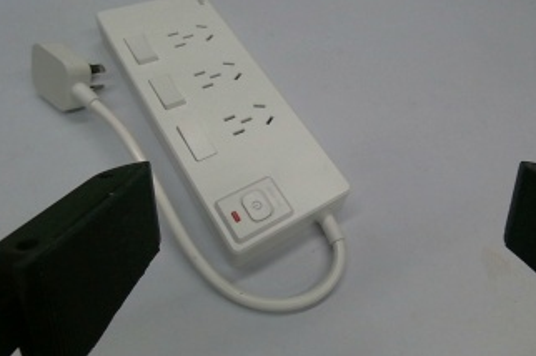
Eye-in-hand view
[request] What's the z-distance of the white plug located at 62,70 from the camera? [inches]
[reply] Approx. 8.8 inches.
